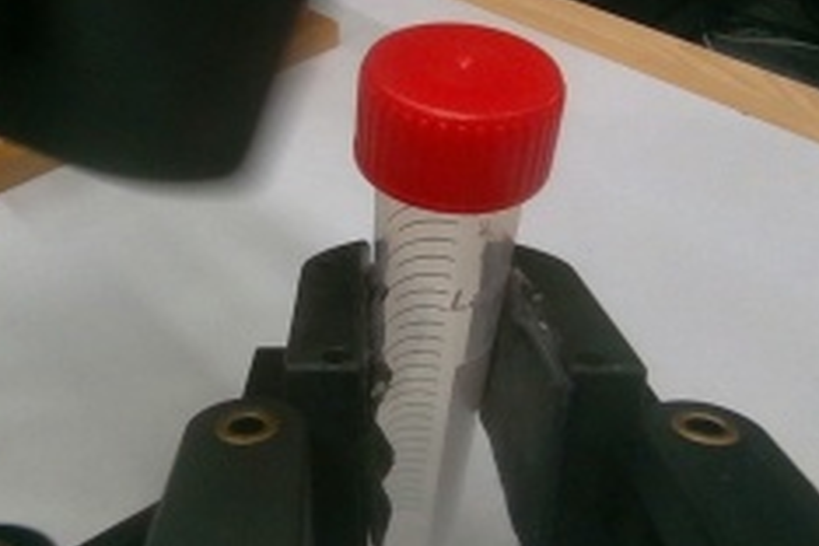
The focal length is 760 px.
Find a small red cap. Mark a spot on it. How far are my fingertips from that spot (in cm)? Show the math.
Where the fingertips would meet: at (416, 312), depth ≈ 11.2 cm
Small red cap: at (456, 85), depth ≈ 6.1 cm
Forward = object depth - fingertip depth = 6.1 - 11.2 = -5.1 cm
Right of the fingertips ≈ -0.1 cm
Down from the fingertips ≈ -2.1 cm
Distance = sqrt(forward^2 + right^2 + down^2) = sqrt((-5.1)^2 + (-0.1)^2 + (-2.1)^2) = 5.5 cm
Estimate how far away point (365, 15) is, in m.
0.480
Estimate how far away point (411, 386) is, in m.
0.083
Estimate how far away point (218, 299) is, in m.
0.291
